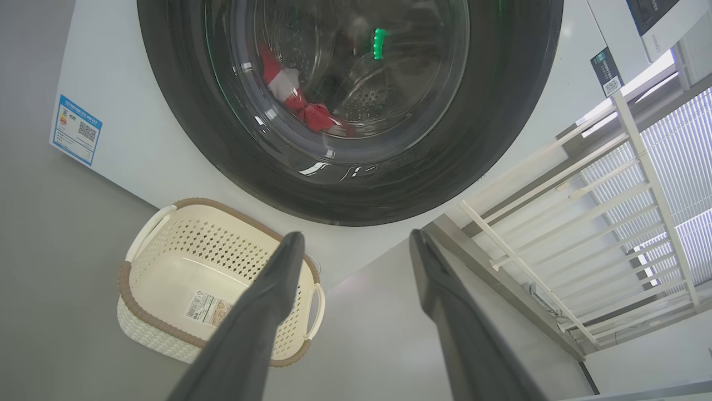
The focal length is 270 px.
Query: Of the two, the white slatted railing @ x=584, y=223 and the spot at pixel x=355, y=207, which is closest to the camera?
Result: The spot at pixel x=355, y=207
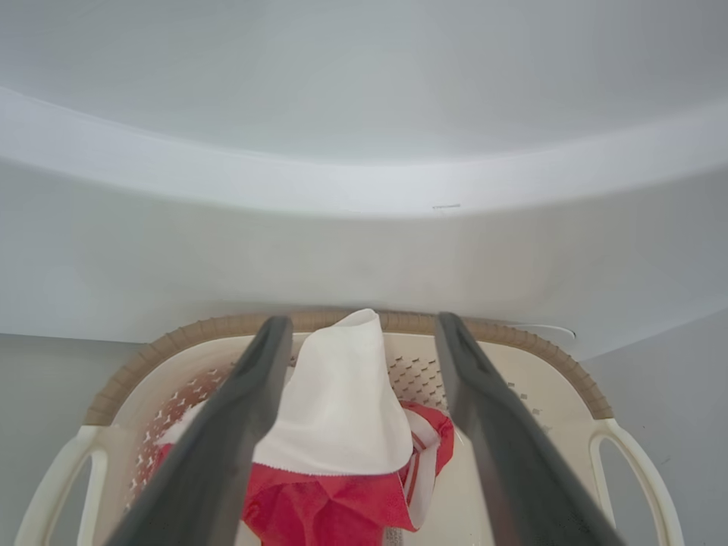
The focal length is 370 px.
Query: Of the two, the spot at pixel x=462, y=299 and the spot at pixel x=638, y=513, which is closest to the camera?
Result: The spot at pixel x=462, y=299
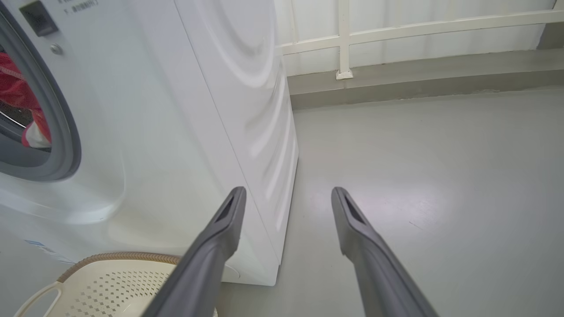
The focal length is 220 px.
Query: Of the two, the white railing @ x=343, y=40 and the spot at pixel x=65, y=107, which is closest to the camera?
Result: The spot at pixel x=65, y=107
